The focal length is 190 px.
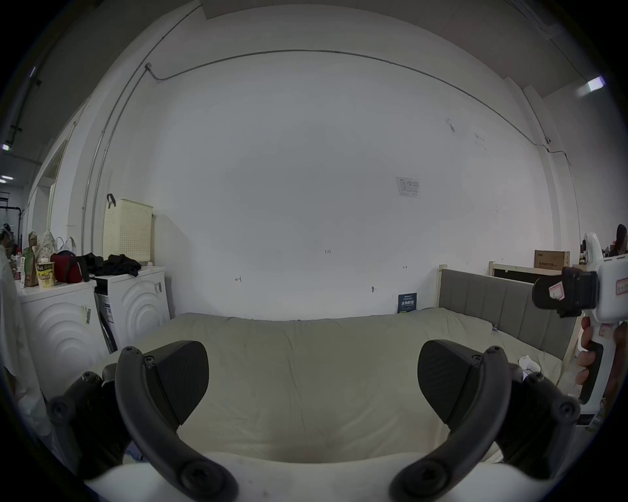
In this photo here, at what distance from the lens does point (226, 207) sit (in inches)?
49.27

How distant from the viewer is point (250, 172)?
49.50 inches

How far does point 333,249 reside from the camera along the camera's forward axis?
130.2cm

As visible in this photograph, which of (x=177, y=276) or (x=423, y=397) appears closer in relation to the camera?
(x=423, y=397)

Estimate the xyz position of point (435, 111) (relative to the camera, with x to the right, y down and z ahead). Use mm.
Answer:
(1302, -1510, 1338)

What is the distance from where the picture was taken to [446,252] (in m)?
1.35

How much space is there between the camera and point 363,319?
1190 millimetres

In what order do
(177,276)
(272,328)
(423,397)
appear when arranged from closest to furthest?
(423,397)
(272,328)
(177,276)

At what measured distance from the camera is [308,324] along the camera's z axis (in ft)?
3.72

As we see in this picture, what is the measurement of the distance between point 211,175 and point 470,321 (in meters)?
2.09

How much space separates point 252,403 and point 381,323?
0.91 m

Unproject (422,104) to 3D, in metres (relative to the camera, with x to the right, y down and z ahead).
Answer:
(1.152, -1.566, 1.336)

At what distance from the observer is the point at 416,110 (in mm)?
1330

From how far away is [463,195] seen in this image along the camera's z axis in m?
1.35

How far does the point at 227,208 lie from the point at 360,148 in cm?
113.4

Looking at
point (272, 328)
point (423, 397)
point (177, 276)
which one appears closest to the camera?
point (423, 397)

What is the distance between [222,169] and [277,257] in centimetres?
82.2

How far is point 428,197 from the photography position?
1337mm

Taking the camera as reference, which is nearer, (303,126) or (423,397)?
(423,397)

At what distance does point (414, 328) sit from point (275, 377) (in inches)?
32.41

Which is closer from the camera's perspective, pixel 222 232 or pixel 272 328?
pixel 272 328

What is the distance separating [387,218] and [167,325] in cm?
169.8

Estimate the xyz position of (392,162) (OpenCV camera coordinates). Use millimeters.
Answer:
(640, -728, 1322)
